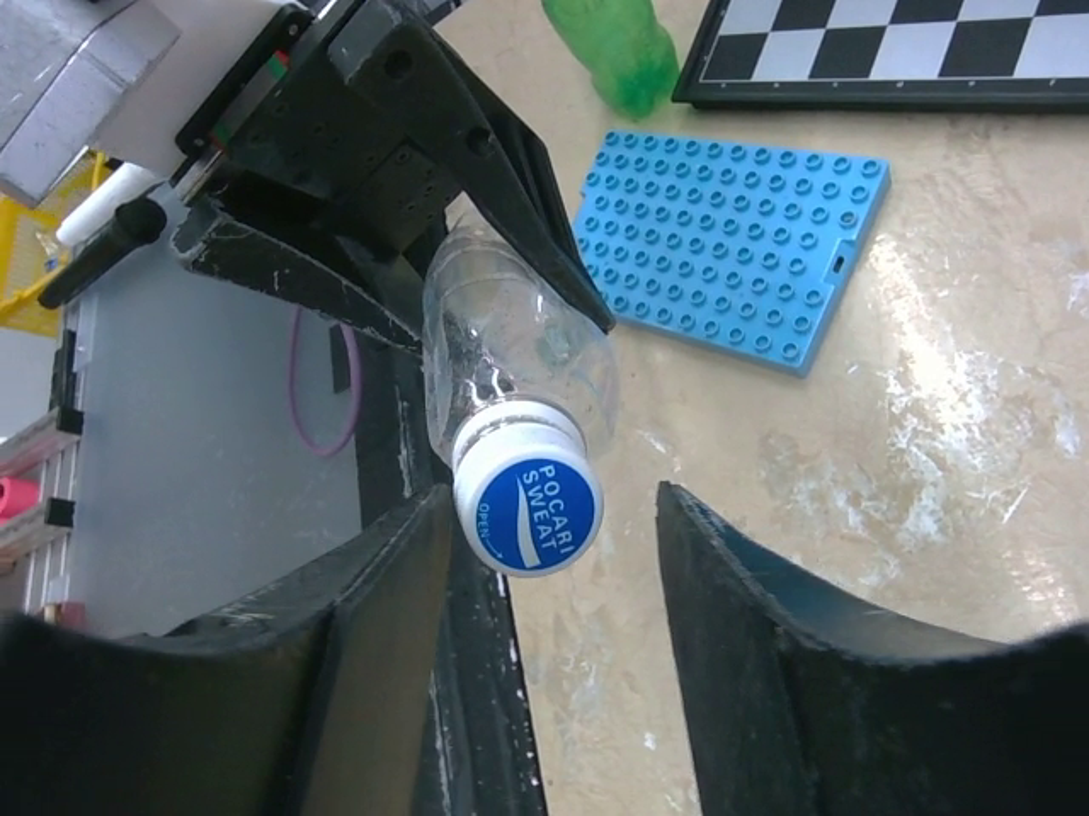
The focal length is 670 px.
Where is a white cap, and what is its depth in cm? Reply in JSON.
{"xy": [528, 488], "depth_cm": 13.2}
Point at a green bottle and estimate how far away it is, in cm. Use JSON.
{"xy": [618, 38], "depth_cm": 41.4}
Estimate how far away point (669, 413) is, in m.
0.403
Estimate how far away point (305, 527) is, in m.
0.519
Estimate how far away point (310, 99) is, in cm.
17.5
